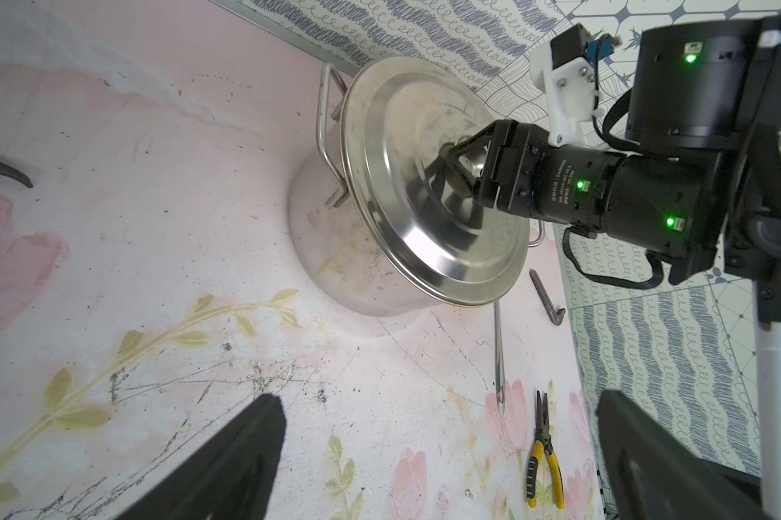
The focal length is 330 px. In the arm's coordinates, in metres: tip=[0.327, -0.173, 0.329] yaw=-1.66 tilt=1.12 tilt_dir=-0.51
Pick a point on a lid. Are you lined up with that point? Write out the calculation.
Lid: pixel (457, 247)
Where the gripper would land if it went straight down: (226, 414)
Error right in the image ≈ 0.129 m
Error up in the image ≈ 0.132 m
Image right, in the arm's axes = (cos(yaw), sin(yaw)) = (cos(-1.66), sin(-1.66)) = (-0.089, -0.996)
Image up, in the arm's axes = (-sin(yaw), cos(yaw)) = (0.996, -0.089)
Move = error right · image right + error up · image up = 0.129 · (-0.089, -0.996) + 0.132 · (0.996, -0.089) = (0.120, -0.140) m
Goal = tip + move = (0.327, -0.173) + (0.120, -0.140) = (0.447, -0.313) m
Distance to move = √(0.120² + (-0.140)²) = 0.184 m
Lined up (within 0.02 m)? 0.184 ≥ 0.02, so no
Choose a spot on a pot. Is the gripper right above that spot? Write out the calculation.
Pot: pixel (402, 247)
Where the gripper would land if it went straight down: (226, 414)
Error right in the image ≈ 0.071 m
Error up in the image ≈ 0.117 m
Image right, in the arm's axes = (cos(yaw), sin(yaw)) = (cos(-1.66), sin(-1.66)) = (-0.089, -0.996)
Image up, in the arm's axes = (-sin(yaw), cos(yaw)) = (0.996, -0.089)
Move = error right · image right + error up · image up = 0.071 · (-0.089, -0.996) + 0.117 · (0.996, -0.089) = (0.110, -0.081) m
Goal = tip + move = (0.327, -0.173) + (0.110, -0.081) = (0.437, -0.254) m
Distance to move = √(0.110² + (-0.081)²) = 0.137 m
Lined up (within 0.02 m)? 0.137 ≥ 0.02, so no
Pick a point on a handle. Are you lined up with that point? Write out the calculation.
Handle: pixel (320, 135)
Where the gripper would land if it went straight down: (226, 414)
Error right in the image ≈ -0.017 m (measured in the arm's xy plane; from this camera angle, the point appears right of the landing spot)
Error up in the image ≈ 0.175 m
Image right, in the arm's axes = (cos(yaw), sin(yaw)) = (cos(-1.66), sin(-1.66)) = (-0.089, -0.996)
Image up, in the arm's axes = (-sin(yaw), cos(yaw)) = (0.996, -0.089)
Move = error right · image right + error up · image up = -0.017 · (-0.089, -0.996) + 0.175 · (0.996, -0.089) = (0.176, 0.001) m
Goal = tip + move = (0.327, -0.173) + (0.176, 0.001) = (0.503, -0.172) m
Distance to move = √(0.176² + 0.001²) = 0.176 m
Lined up (within 0.02 m)? 0.176 ≥ 0.02, so no
